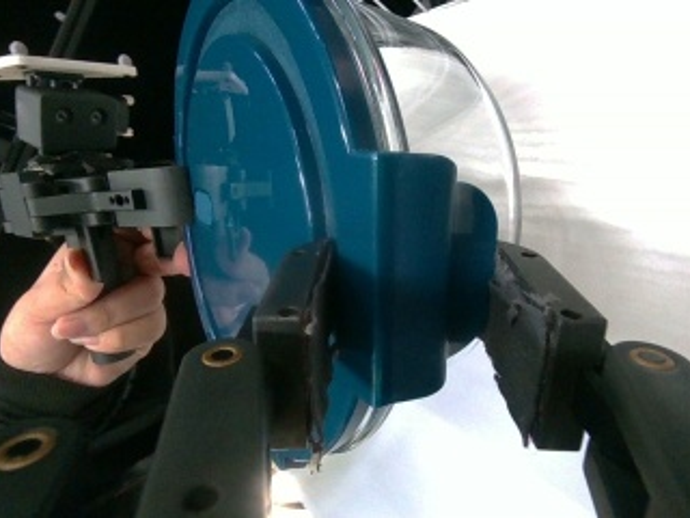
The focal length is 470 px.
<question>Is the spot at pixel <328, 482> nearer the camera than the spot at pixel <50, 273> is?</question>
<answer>No</answer>
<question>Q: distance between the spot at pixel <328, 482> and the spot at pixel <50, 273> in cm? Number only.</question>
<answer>34.4</answer>
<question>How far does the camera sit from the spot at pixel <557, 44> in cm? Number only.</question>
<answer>42.7</answer>
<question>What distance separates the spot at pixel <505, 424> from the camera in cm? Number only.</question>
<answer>35.6</answer>
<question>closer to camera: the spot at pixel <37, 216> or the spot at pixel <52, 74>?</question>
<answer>spot at pixel <37, 216></answer>
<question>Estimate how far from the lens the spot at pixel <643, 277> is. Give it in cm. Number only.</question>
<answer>30.0</answer>
